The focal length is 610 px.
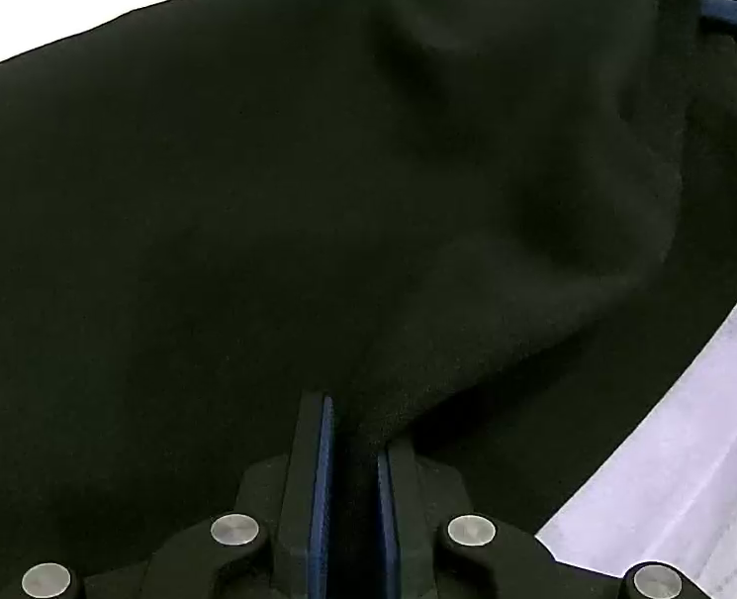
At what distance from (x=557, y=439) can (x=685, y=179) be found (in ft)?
0.45

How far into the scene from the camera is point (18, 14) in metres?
0.19

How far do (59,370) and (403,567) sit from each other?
0.316 feet

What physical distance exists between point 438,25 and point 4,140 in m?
0.16

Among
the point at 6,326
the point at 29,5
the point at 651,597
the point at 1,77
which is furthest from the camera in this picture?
the point at 29,5

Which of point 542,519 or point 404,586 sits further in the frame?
point 542,519

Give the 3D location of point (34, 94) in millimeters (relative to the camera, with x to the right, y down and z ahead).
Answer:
(-101, -60, 156)

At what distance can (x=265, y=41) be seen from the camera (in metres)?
0.19

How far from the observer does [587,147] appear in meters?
0.19

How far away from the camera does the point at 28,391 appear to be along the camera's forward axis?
0.13 m

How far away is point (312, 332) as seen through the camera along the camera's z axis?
6.04 inches

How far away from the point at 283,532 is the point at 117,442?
67 millimetres

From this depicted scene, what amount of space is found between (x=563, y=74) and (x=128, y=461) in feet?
0.60

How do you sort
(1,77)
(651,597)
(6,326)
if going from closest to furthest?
(651,597) → (6,326) → (1,77)

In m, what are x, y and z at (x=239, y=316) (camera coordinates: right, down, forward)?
(-0.032, 0.004, 0.150)

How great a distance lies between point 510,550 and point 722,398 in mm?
159

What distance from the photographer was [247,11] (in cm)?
19.0

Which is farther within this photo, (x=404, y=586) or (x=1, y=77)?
(x=1, y=77)

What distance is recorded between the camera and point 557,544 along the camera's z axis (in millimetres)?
154

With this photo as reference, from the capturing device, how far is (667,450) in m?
0.18

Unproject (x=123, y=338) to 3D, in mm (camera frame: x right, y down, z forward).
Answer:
(-59, 10, 139)

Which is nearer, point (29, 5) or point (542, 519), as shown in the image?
point (542, 519)

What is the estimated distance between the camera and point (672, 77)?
237 millimetres
